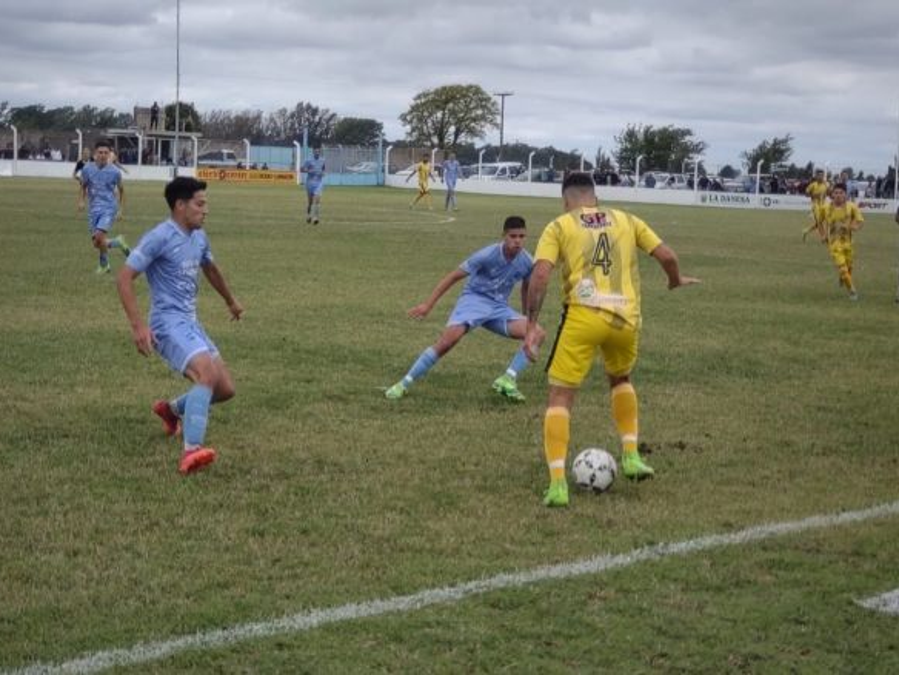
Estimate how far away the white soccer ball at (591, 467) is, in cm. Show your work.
Edge pixels: (570, 469), (618, 469)
Real size ≈ 29.5 cm
Apparent size = 618 - 570 = 48 px
Focal length ≈ 1270 px
Distance = focal length · real size / apparent size = 1270 · 29.5 / 48 = 780.5 cm
